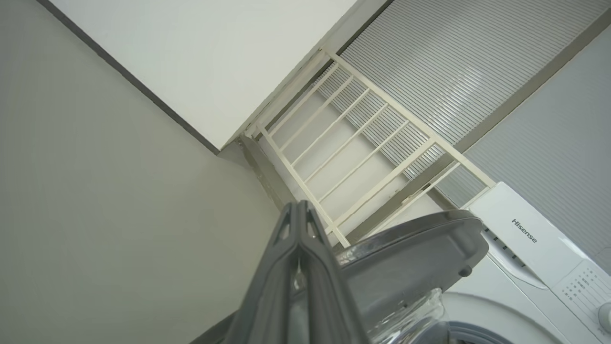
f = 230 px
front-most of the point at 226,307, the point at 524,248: the point at 524,248
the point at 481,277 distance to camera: 0.412 m
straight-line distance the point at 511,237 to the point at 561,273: 0.083 m
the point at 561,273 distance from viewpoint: 0.361 m
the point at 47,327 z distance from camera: 0.412 m
